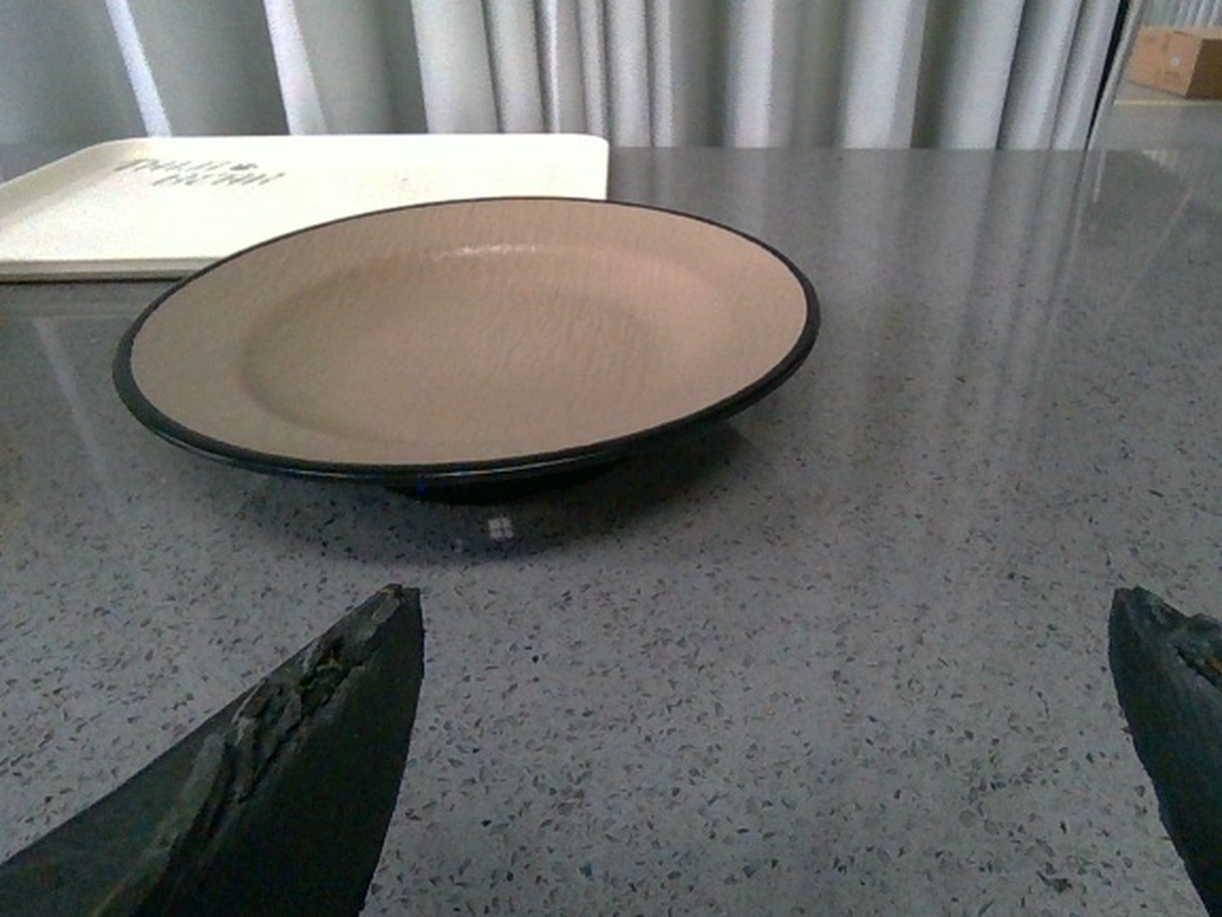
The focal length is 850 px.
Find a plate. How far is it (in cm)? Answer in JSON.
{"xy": [474, 338], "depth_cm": 32.6}
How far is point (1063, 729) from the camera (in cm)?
19.4
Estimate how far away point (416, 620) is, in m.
0.101
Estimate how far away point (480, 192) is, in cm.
56.0
